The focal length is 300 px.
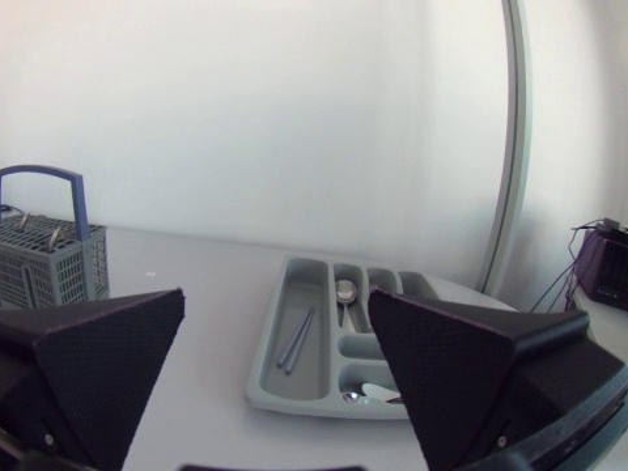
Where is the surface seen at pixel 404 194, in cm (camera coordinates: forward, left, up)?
(81.6, -26.0, 11.4)

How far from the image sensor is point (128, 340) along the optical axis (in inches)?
2.37

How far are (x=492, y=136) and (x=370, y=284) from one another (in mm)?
660

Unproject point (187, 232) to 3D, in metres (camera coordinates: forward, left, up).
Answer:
(0.779, 0.351, 0.007)

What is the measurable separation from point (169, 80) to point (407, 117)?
2.189 feet

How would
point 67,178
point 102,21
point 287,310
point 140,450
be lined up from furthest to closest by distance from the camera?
point 102,21 > point 287,310 > point 67,178 > point 140,450

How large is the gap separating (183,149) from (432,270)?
0.817 meters

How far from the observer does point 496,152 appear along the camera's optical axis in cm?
81.2

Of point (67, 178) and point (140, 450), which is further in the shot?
point (67, 178)

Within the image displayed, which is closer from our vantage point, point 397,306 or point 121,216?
point 397,306

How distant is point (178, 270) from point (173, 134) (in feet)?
1.282

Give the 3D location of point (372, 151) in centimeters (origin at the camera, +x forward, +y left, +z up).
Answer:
(77.5, -16.1, 22.6)

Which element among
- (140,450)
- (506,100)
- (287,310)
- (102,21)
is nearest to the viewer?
(140,450)

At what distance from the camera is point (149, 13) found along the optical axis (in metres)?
0.587

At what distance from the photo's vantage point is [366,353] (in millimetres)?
355

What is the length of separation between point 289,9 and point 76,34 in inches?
27.68

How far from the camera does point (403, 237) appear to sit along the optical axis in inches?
33.48

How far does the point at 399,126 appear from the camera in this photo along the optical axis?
764mm

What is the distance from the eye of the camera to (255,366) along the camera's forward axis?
0.932 feet

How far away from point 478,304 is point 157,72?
999 millimetres

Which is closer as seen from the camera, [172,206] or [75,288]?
[75,288]

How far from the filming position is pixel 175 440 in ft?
0.660

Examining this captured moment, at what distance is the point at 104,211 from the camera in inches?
28.84
